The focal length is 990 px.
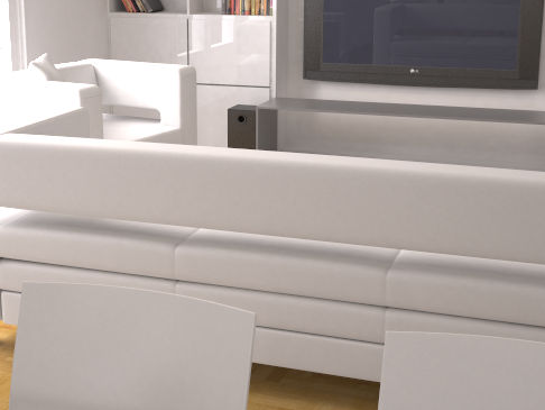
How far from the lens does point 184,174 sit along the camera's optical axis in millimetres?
3381

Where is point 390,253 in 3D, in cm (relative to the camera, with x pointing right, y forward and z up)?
(40, 342, -16)

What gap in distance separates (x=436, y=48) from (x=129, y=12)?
2.31m

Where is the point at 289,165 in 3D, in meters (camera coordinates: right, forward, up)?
(0.06, 3.26, 0.13)

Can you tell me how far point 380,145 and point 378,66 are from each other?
0.60 m

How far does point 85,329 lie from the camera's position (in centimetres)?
186

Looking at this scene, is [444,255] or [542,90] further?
[542,90]

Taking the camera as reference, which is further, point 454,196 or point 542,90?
point 542,90

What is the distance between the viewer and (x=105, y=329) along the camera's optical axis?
6.09 feet

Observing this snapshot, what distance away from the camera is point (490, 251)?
312 cm

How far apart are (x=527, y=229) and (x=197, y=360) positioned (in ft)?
5.18

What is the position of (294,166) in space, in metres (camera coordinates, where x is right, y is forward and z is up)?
(0.07, 3.25, 0.12)

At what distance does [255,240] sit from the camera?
11.5ft

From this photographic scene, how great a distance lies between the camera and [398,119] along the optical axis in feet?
24.0

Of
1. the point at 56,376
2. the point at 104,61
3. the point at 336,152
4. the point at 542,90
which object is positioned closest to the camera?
the point at 56,376

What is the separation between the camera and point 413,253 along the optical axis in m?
3.41

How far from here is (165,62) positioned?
7461mm

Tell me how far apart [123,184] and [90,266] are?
359mm

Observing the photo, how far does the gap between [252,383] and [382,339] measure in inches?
22.3

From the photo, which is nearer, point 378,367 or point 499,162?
point 378,367

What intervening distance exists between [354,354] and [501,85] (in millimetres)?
4055

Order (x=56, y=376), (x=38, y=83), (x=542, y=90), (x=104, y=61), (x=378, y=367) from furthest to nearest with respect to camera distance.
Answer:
(x=542, y=90) → (x=104, y=61) → (x=38, y=83) → (x=378, y=367) → (x=56, y=376)

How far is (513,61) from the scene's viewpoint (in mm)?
6882
